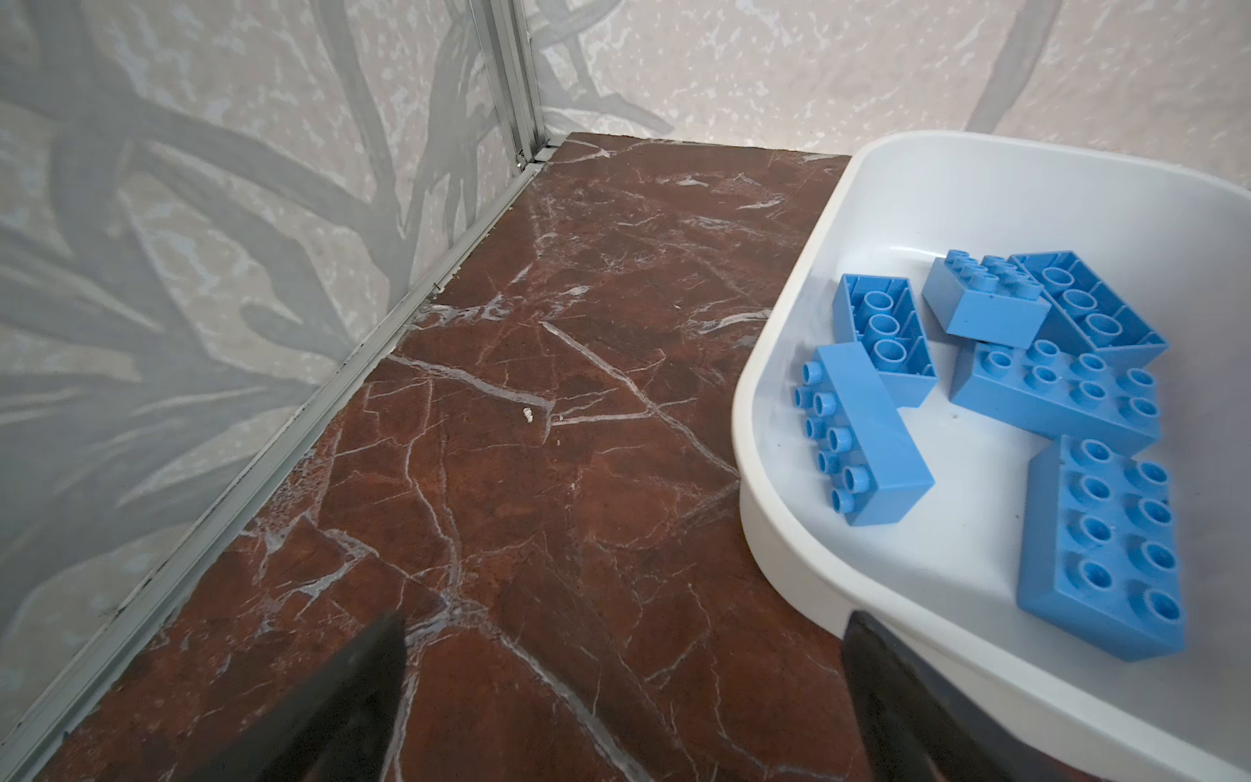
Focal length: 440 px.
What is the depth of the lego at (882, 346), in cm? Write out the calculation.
Physical size ≈ 6.8 cm
Edges: (861, 275), (901, 406)
Apparent size = √((901 − 861)² + (406 − 275)²) = 137 px
Distance = focal length × physical size ÷ apparent size = 440 × 6.8 ÷ 137 = 21.8 cm
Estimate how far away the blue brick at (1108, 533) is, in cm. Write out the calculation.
Physical size ≈ 6.6 cm
Edges: (1098, 646), (1116, 454)
Apparent size = √((1116 − 1098)² + (646 − 454)²) = 193 px
Distance = focal length × physical size ÷ apparent size = 440 × 6.6 ÷ 193 = 15.0 cm
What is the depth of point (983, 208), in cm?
23.8
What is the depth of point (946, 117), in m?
0.342
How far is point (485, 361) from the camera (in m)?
0.244
